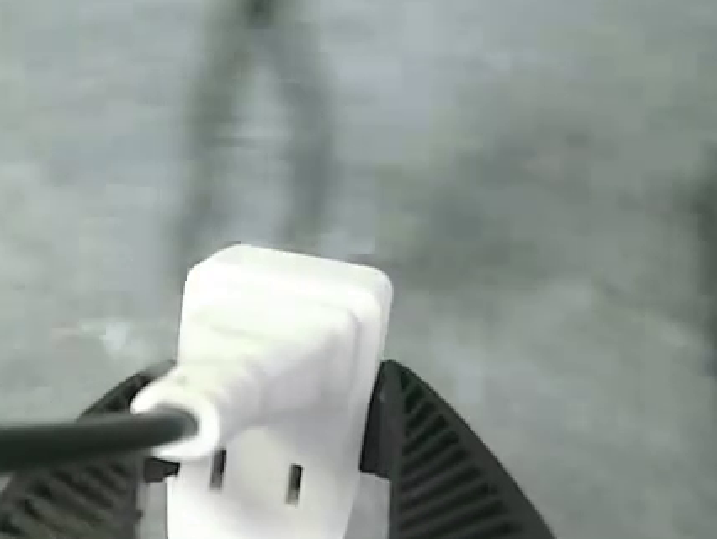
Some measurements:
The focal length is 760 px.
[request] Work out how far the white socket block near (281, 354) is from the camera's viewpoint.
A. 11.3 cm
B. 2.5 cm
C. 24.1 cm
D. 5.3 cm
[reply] A. 11.3 cm
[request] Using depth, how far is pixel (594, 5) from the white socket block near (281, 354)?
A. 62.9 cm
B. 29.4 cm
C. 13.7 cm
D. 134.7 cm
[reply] C. 13.7 cm
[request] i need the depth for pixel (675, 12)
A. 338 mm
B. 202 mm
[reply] B. 202 mm
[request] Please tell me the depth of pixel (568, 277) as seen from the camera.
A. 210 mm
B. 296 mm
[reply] A. 210 mm
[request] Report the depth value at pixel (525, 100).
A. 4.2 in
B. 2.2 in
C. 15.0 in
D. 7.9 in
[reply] D. 7.9 in
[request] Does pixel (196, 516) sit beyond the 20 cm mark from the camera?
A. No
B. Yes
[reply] A. No
